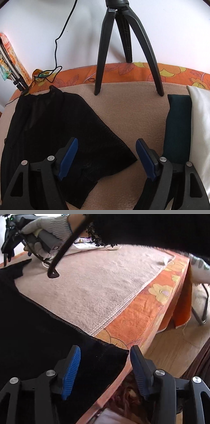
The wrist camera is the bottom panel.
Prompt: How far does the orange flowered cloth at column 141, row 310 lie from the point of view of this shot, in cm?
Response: The camera is 19.6 cm from the orange flowered cloth at column 141, row 310.

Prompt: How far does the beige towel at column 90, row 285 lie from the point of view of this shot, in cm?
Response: The camera is 23.8 cm from the beige towel at column 90, row 285.

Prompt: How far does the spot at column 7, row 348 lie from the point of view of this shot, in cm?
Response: The camera is 13.5 cm from the spot at column 7, row 348.

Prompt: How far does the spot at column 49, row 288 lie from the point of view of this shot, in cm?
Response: The camera is 23.5 cm from the spot at column 49, row 288.

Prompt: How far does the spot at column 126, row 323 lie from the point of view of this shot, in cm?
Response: The camera is 17.8 cm from the spot at column 126, row 323.

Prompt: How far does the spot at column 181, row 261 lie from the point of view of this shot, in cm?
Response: The camera is 37.9 cm from the spot at column 181, row 261.

